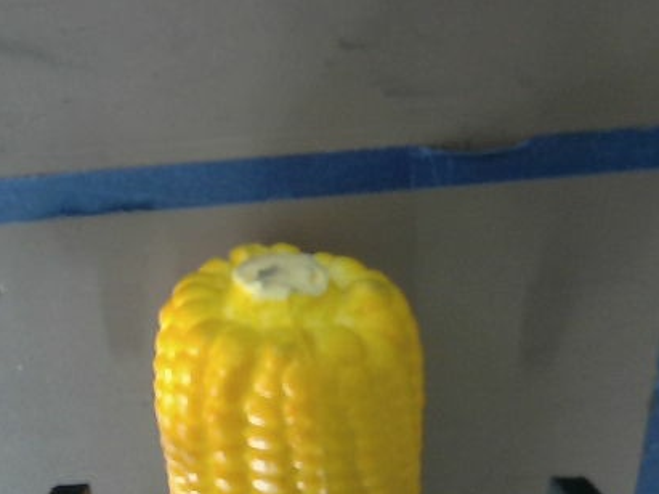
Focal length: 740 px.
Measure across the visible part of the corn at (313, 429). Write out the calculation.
Physical size ≈ 4.9 cm
Opposite edges: (159, 429), (420, 429)
Apparent size = 420 - 159 = 261 px
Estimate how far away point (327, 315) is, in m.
0.132
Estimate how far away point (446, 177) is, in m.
0.157
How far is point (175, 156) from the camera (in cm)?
15.1
